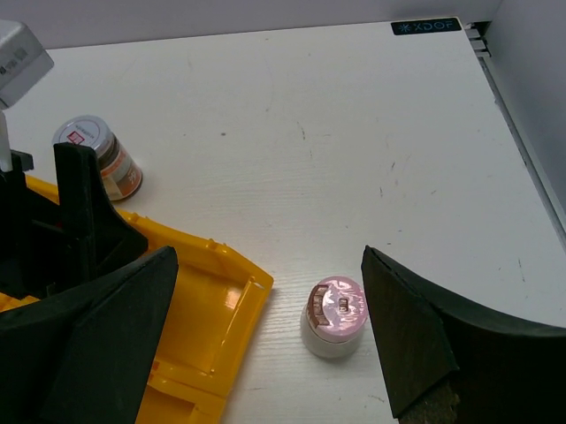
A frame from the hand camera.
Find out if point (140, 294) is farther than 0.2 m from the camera No
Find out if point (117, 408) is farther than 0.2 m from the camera No
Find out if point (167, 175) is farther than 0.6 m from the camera No
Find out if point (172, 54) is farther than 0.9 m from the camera No
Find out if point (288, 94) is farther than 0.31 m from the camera Yes
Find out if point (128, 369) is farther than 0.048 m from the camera Yes
